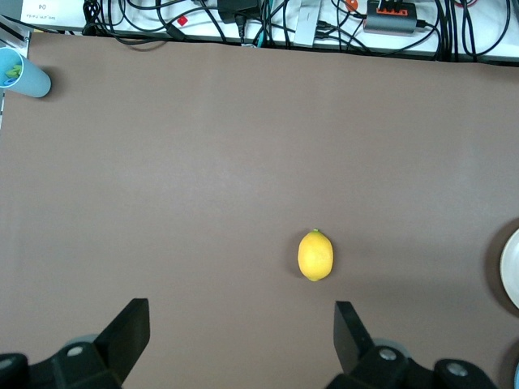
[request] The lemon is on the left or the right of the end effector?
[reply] I'd say right.
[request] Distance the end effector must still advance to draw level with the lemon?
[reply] About 38.0cm along the axis.
